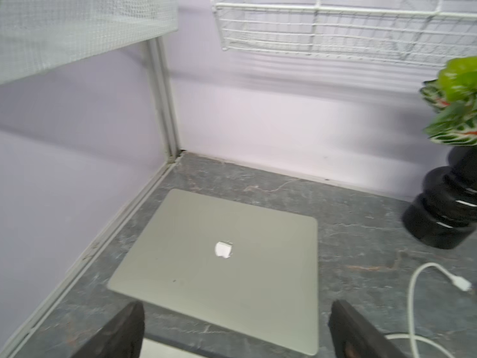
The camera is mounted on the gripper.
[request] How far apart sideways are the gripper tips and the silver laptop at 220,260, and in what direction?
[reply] Left by 0.017 m
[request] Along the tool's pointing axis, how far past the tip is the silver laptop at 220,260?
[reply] 0.203 m
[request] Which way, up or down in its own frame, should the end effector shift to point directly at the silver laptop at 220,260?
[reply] Down
